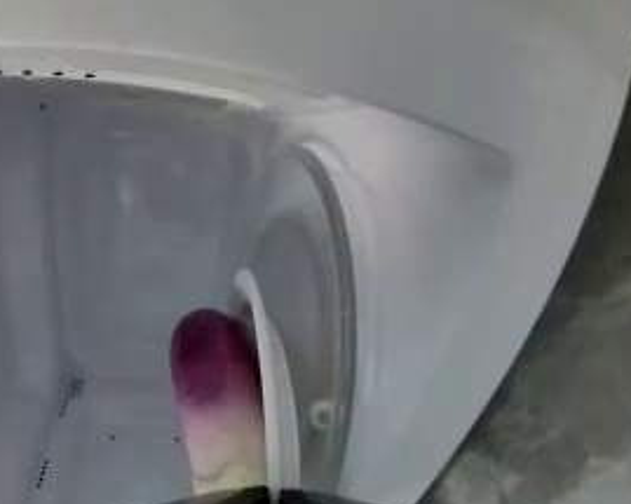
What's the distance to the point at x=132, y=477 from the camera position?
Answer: The camera is 23.2 centimetres from the point at x=132, y=477.
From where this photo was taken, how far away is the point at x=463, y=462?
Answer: Roughly 12.0 centimetres from the viewpoint.
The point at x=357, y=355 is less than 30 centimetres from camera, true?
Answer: Yes
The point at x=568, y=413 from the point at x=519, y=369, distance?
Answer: I'd say 2.3 centimetres.
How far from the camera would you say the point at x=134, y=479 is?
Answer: 23.0 centimetres.
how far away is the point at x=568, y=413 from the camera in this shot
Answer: The depth is 8.9 centimetres.
